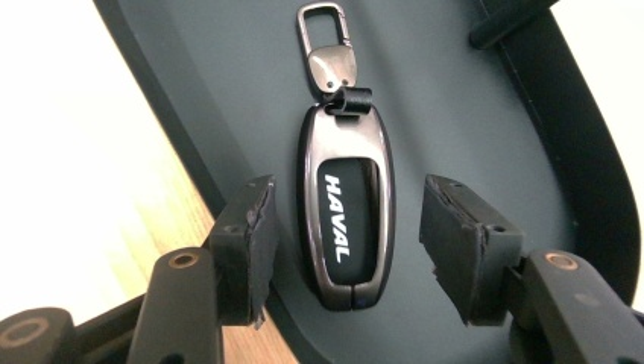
Prompt: The tray floor at (456, 114) is how far from the Haval car key fob at (348, 220)?
Response: 2.9 in

Prompt: The metal clip at (327, 46) is how far from pixel (404, 33)?
Response: 1.5 in

Prompt: Pixel (435, 54) is how far from pixel (489, 286)?
Response: 4.7 in

Prompt: Pixel (451, 110) is how far from pixel (600, 155)?
Response: 2.6 in

Prompt: Pixel (304, 291) is how far from pixel (157, 66)?
Response: 4.7 in

